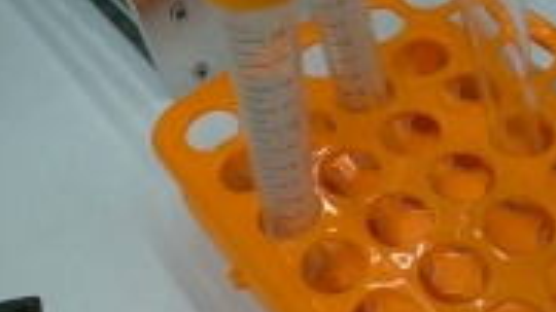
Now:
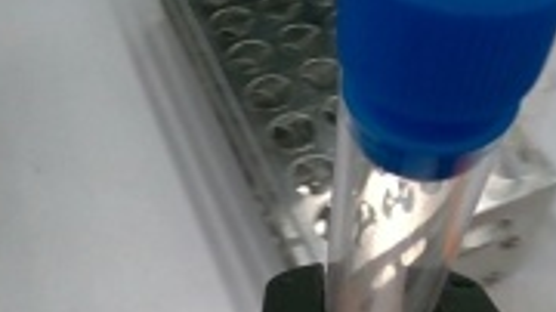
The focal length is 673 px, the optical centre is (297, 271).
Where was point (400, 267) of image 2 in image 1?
moved
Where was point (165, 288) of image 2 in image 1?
[21, 101]
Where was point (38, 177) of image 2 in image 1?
out of view
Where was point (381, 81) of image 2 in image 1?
on the gripper
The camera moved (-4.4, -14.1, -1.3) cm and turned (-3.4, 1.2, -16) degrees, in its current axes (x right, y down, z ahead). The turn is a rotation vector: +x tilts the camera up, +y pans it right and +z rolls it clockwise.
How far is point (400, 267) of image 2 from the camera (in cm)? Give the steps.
Match in image 1: it moved, so can't triangulate
Depth by eye ≈ 6.5 cm
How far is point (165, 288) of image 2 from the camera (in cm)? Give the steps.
Match in image 1: (21, 101)
Lens distortion: small
With the camera's turn undone = (21, 101) rotated by (3.4, -1.2, 16) degrees = (64, -17)
Shift in y = -17 − 288 = -305 px
Pixels from centre = -17 − 271 = -288 px
Depth = (focal length × move down − pixels from centre × move ahead) ÷ shift = (673 × (-14.1) − (-288) × (-1.3)) ÷ (-305) = (-9489.3 − 374.4) ÷ (-305) = -9863.7 ÷ (-305) = 32.3 cm
